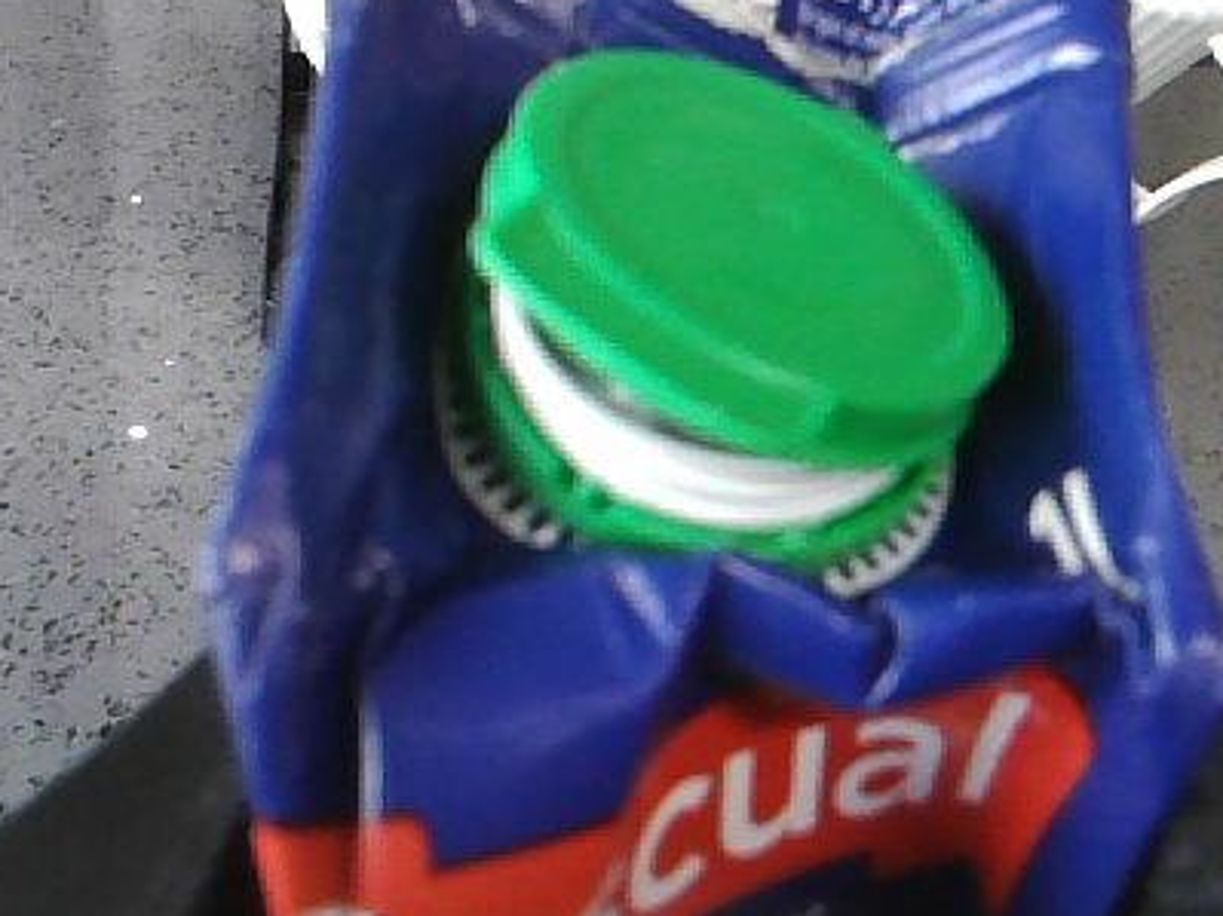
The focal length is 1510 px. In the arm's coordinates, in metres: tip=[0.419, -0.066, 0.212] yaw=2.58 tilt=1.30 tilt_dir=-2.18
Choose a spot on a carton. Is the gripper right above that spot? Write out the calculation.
Carton: pixel (709, 583)
Where the gripper would land: (703, 674)
Error right in the picture ≈ -0.008 m
Error up in the picture ≈ -0.026 m, ignoring height (the point only appears above the landing spot because of the viewpoint)
Picture right, in the arm's axes = (cos(yaw), sin(yaw)) = (cos(2.58), sin(2.58)) = (-0.846, 0.533)
Picture up, in the arm's axes = (-sin(yaw), cos(yaw)) = (-0.533, -0.846)
Move = error right × picture right + error up × picture up = -0.008 × (-0.846, 0.533) + (-0.026) × (-0.533, -0.846) = (0.021, 0.018) m
Goal = tip + move = (0.419, -0.066) + (0.021, 0.018) = (0.440, -0.048) m
Distance to move = √(0.021² + 0.018²) = 0.028 m
Lined up (within 0.02 m)? 0.028 ≥ 0.02, so no
